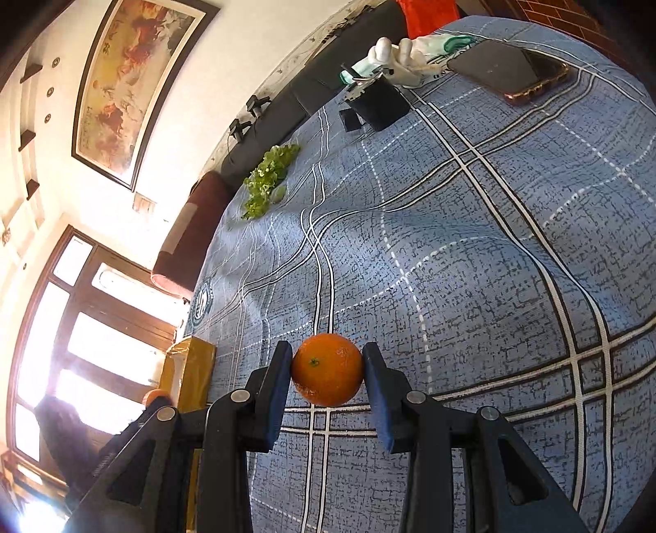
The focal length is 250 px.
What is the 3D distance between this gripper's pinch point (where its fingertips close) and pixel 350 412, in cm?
4.4

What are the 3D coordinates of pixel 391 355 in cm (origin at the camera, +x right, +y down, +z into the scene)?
(3.8, 4.1, 13.4)

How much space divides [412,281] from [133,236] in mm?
3423

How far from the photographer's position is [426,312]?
0.416 feet

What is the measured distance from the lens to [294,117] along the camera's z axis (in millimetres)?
1199

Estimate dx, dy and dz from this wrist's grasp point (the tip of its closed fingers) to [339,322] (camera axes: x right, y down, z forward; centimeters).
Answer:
(0.9, -0.8, 4.8)

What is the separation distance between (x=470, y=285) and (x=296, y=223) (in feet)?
0.618

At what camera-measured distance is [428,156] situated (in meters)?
0.171

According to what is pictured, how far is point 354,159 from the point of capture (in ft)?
0.803

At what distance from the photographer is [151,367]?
2.542 meters

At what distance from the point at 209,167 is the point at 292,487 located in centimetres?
217.2

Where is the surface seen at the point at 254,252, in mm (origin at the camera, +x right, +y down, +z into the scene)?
(-107, -46, 372)

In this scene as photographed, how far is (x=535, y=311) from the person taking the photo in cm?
7.3

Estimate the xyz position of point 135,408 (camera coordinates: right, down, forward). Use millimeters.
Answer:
(-2332, 1550, 2140)

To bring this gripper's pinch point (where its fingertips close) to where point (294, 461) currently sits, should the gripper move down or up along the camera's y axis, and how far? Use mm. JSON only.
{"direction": "down", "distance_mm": 92}

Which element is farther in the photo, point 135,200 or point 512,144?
point 135,200

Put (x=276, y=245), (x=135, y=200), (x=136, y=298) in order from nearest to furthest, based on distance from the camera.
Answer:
1. (x=276, y=245)
2. (x=135, y=200)
3. (x=136, y=298)

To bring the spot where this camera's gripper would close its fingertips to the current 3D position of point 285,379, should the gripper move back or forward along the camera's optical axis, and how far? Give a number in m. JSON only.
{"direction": "back", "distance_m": 0.036}

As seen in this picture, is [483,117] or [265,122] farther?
[265,122]

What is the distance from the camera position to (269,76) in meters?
1.152

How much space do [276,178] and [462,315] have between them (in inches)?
16.81

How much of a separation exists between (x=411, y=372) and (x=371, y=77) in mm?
284

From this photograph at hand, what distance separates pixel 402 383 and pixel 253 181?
1.775ft

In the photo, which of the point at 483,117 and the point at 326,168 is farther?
the point at 326,168

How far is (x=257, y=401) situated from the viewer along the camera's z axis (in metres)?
0.074

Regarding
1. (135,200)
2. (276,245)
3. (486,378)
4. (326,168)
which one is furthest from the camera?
(135,200)

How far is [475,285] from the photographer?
0.322 feet
